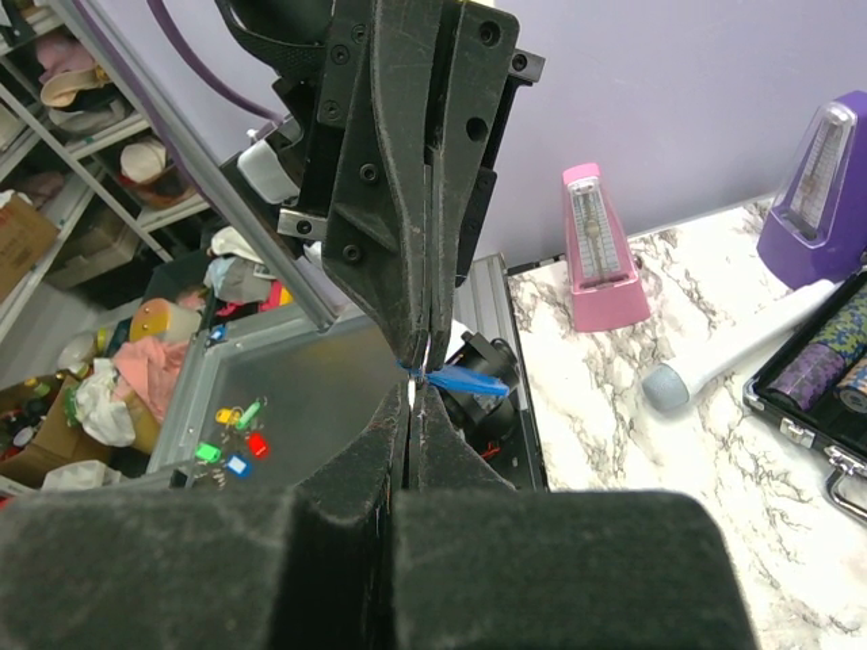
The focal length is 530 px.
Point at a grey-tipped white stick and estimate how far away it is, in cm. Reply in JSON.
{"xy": [718, 367], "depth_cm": 55.4}
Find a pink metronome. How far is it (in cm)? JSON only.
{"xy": [596, 249], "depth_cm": 60.5}
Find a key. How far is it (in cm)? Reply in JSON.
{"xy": [409, 393], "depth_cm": 13.9}
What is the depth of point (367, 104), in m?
0.18
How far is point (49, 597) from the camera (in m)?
0.03
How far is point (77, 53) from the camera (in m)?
1.91
